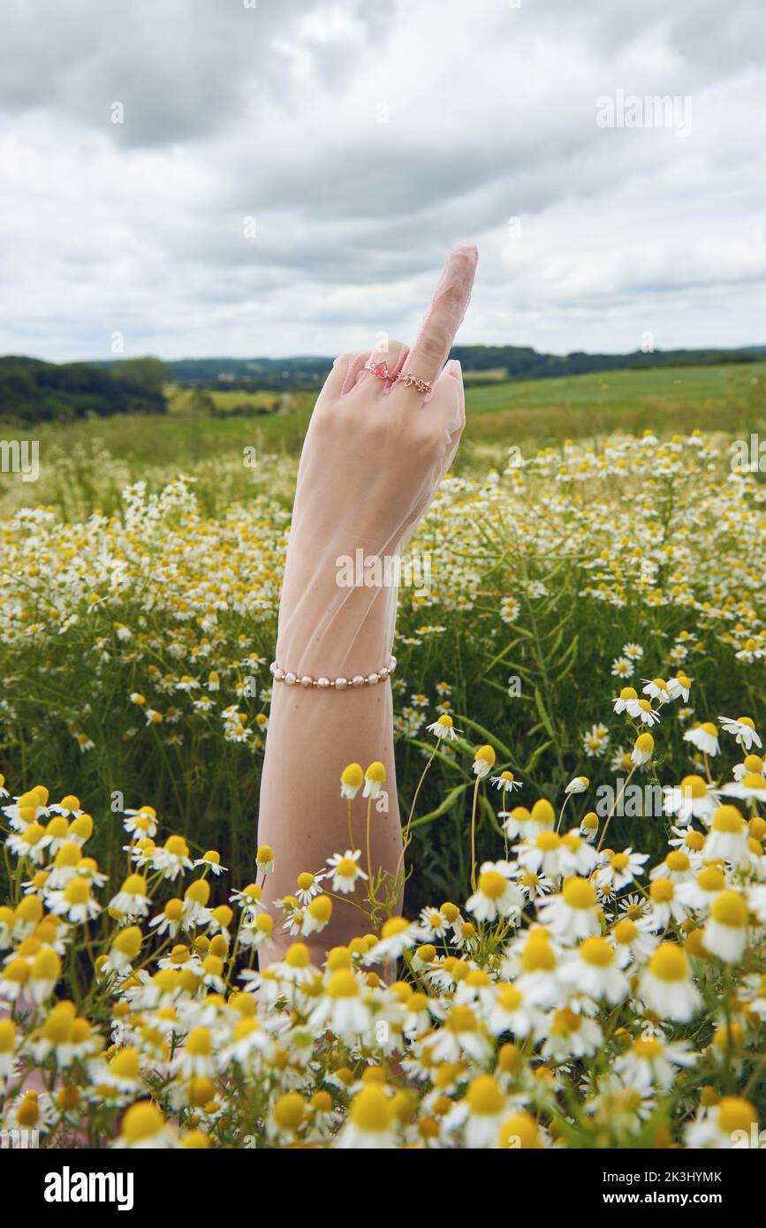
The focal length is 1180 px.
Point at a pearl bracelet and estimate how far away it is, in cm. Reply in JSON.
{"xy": [331, 682], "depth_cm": 52.4}
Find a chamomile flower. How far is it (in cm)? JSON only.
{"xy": [653, 1064], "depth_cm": 34.1}
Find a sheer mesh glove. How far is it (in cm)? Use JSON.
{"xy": [368, 487], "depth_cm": 51.5}
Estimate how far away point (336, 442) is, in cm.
51.4
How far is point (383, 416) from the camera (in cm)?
51.0
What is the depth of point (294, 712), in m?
0.53
